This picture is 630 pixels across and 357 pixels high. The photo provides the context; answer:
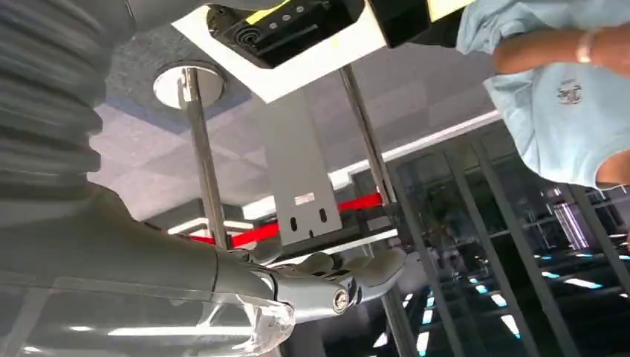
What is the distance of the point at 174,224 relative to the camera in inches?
139.03

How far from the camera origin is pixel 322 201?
1.075 metres

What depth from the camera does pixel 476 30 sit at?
77.6cm

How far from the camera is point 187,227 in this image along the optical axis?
351.0cm

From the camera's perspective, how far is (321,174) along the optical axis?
1.111m

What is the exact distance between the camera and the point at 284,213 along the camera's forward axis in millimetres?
1092

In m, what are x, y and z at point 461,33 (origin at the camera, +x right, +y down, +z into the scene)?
(0.367, -0.370, 0.801)

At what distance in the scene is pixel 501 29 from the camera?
0.714 m

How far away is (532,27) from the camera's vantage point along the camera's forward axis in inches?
26.92

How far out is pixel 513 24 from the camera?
69.5cm

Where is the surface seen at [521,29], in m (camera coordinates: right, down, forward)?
(0.450, -0.331, 0.694)
